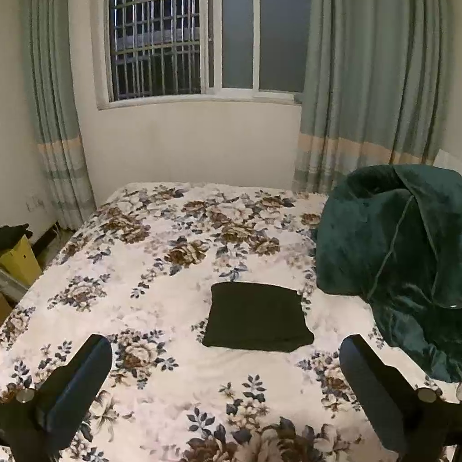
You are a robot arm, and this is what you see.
1. Does the folded dark garment fit in 13 centimeters of space side to side?
no
2. Report the point-to-point distance between the folded dark garment seen at (257, 323) and the bed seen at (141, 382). (Unit: centimetres)
My estimate is 39.0 centimeters.
3. What's the z-distance of the folded dark garment from the camera, in centimetres?
The camera is 84.1 centimeters from the folded dark garment.
